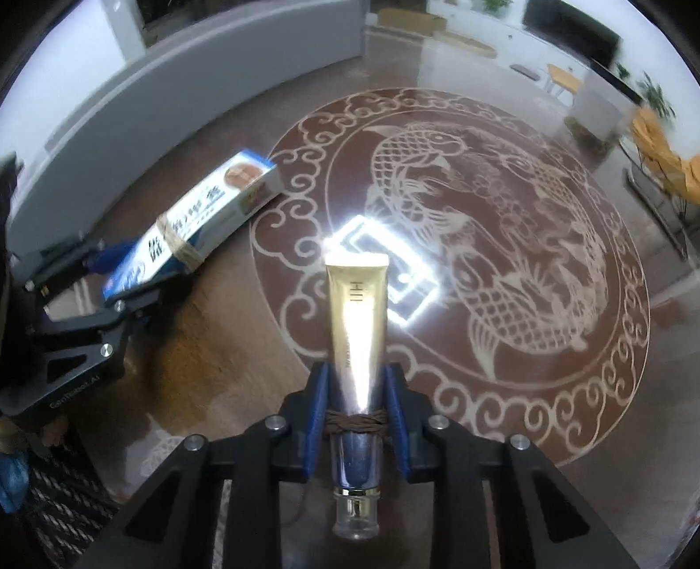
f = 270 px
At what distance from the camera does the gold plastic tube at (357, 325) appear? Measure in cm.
Approximately 11.4 cm.
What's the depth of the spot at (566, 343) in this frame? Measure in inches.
Approximately 4.6 in.
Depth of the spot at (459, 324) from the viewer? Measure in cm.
Approximately 12.5 cm.
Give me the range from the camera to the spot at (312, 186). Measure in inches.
Approximately 6.4 in.
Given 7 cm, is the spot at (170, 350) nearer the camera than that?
Nope.
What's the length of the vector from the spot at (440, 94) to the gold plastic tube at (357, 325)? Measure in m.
Approximately 0.247 m.
